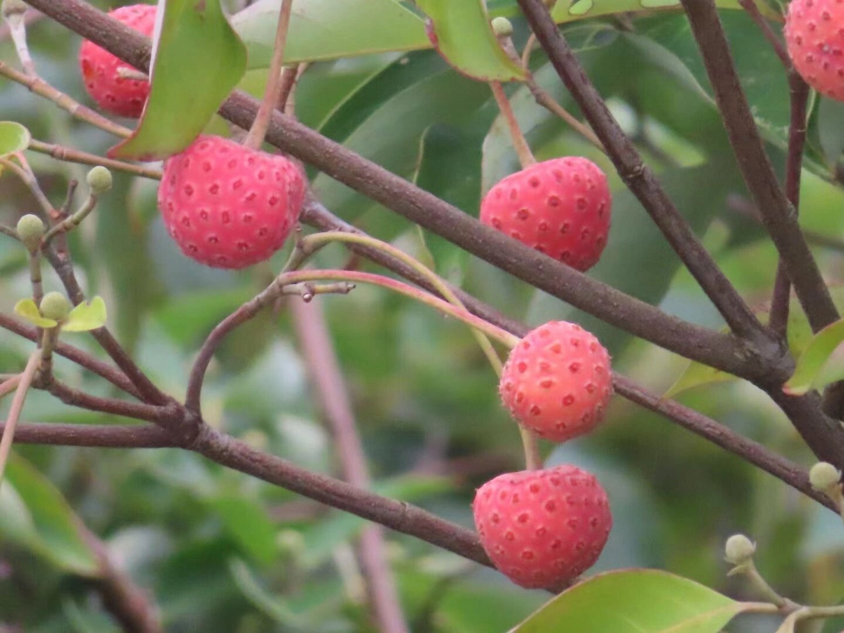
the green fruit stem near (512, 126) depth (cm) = 32.3
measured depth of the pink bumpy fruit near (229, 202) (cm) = 28.3
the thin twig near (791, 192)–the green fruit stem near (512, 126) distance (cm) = 4.8
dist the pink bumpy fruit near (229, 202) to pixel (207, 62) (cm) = 2.1
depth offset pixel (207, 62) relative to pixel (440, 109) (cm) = -9.8
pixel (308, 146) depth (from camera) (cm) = 29.6
